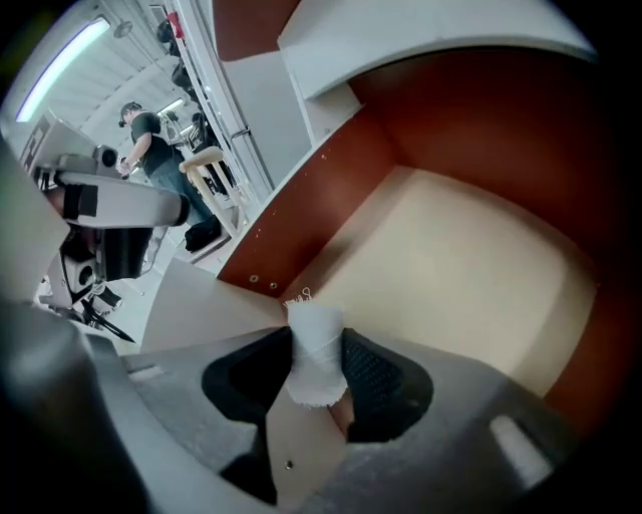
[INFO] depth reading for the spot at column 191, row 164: 298 millimetres
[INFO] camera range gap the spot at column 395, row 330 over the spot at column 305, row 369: 37 millimetres
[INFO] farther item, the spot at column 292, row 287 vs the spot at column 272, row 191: the spot at column 272, row 191
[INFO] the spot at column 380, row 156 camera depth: 173 millimetres
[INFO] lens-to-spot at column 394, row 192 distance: 176 millimetres
